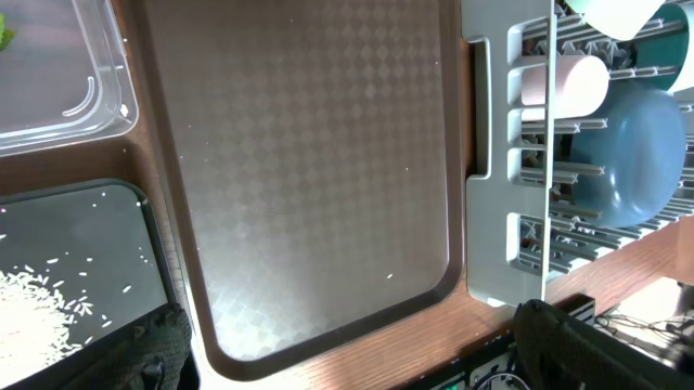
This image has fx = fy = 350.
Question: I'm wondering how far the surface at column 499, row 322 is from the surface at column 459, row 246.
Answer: Approx. 15.9 cm.

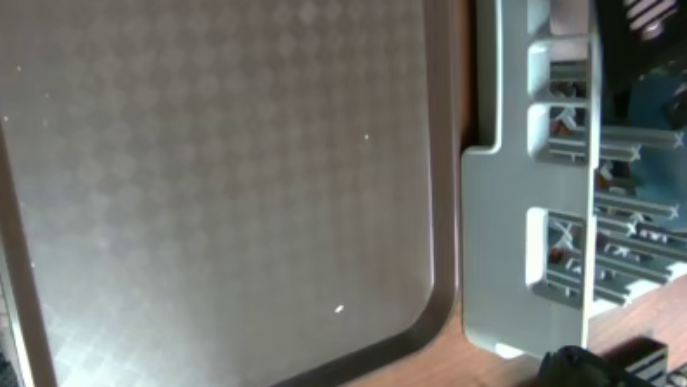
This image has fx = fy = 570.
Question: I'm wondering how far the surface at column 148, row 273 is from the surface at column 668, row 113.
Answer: Approx. 26.6 cm.

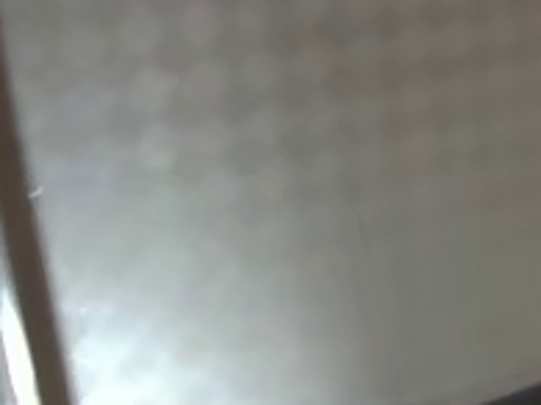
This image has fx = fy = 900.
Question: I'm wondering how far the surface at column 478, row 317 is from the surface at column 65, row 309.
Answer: Approx. 15.2 cm.

